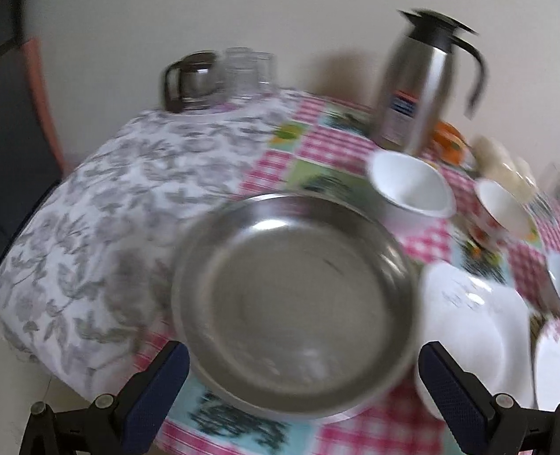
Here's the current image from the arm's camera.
what is distance of pixel column 186, row 382 to the camera
Answer:
7.6 in
what is distance of pixel column 285, row 423 to the camera
Answer:
6.9 in
what is distance of pixel column 386, row 190 to the camera
Answer:
14.2 in
what is distance of pixel column 308, row 62 to the camera
Answer:
22.3 in
